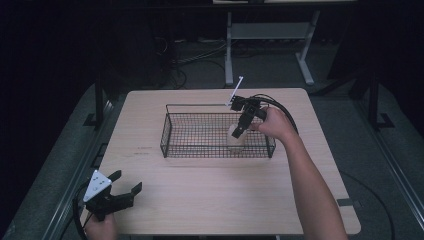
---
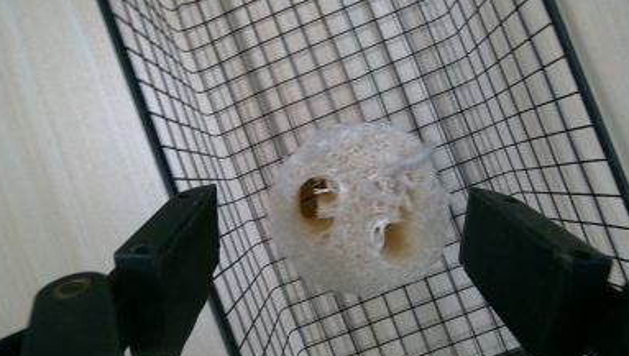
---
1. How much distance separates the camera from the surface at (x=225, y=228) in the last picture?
20.5 cm.
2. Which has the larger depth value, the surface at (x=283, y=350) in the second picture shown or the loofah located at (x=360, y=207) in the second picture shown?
The surface at (x=283, y=350) in the second picture shown.
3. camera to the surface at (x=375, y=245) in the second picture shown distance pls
12.1 cm.
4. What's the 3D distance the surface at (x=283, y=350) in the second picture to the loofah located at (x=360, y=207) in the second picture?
12.5 cm.
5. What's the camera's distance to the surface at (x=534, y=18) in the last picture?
19.8 cm.
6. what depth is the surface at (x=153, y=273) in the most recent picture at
6.3 cm.
